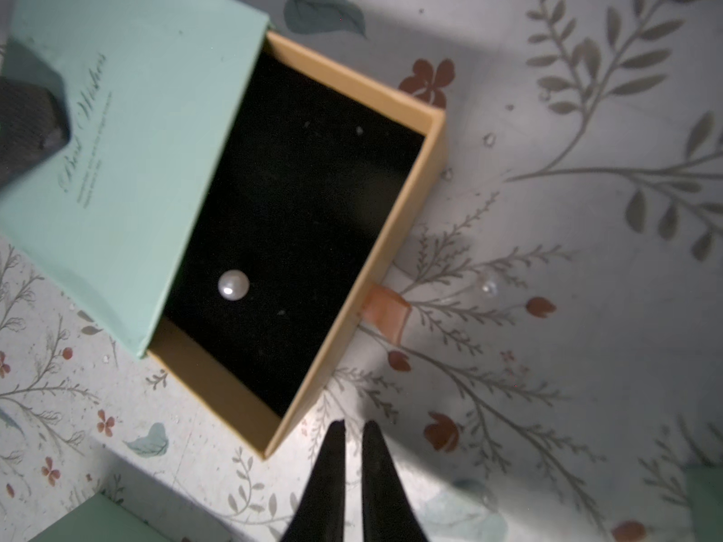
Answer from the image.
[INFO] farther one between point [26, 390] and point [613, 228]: Point [26, 390].
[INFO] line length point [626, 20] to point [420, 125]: 6.3 centimetres.
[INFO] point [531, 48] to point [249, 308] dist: 10.7 centimetres.
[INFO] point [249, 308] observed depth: 9.2 centimetres.
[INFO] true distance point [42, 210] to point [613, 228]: 16.8 centimetres.
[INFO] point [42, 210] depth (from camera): 9.3 centimetres.
